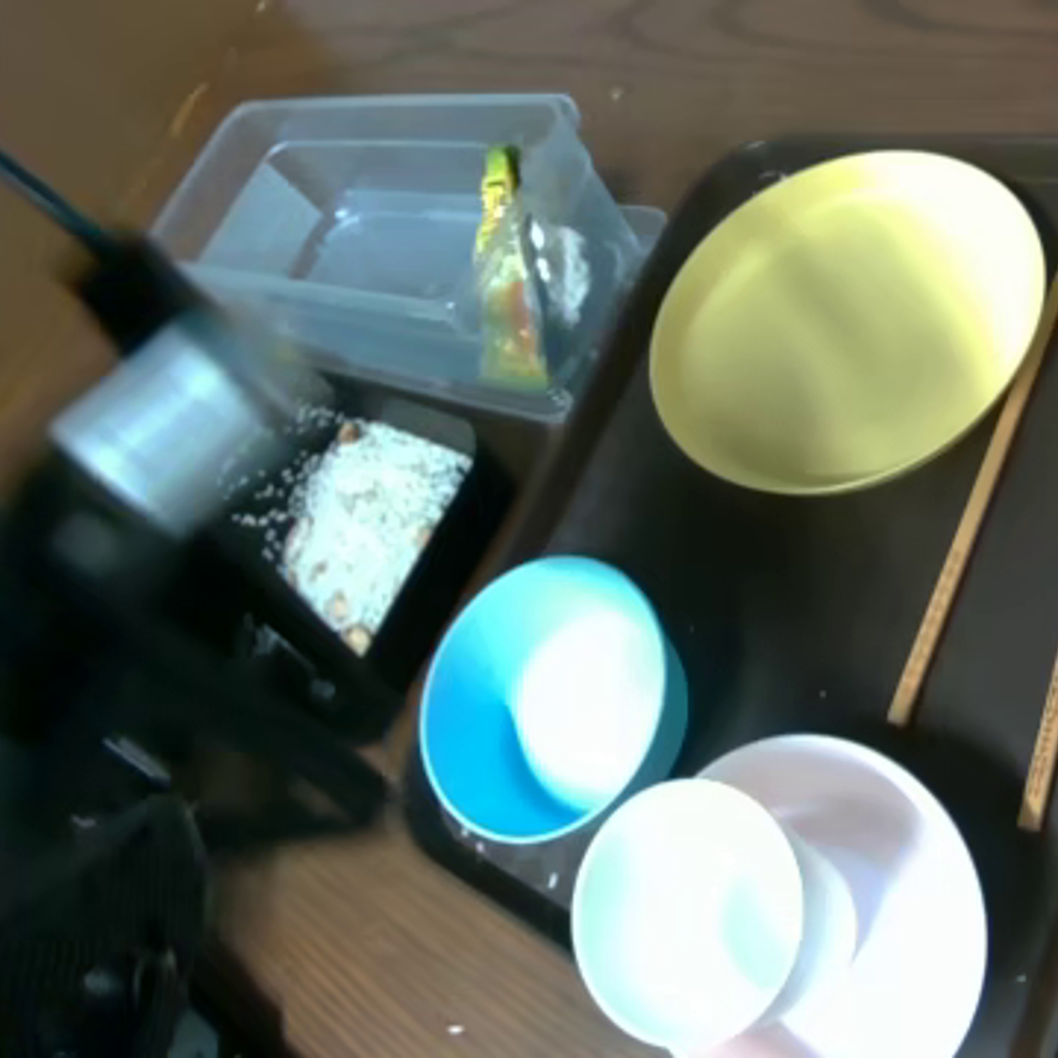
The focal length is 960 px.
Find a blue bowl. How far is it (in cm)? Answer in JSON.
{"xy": [556, 695], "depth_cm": 43.5}
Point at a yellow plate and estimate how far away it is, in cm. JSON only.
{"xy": [850, 310], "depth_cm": 44.7}
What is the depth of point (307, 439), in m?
0.608
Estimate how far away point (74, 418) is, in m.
0.191
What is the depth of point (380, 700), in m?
0.280
